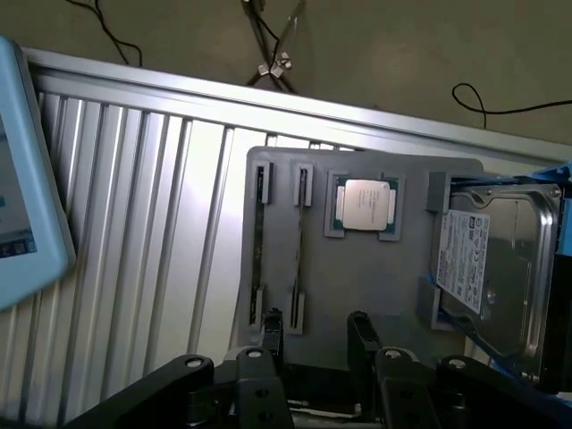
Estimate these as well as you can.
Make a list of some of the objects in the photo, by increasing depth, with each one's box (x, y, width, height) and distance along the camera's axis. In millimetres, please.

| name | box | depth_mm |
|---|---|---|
| silver hard drive | [432, 184, 129, 198] | 204 |
| light blue tablet device | [0, 37, 75, 272] | 298 |
| gray plastic tray | [238, 147, 245, 222] | 314 |

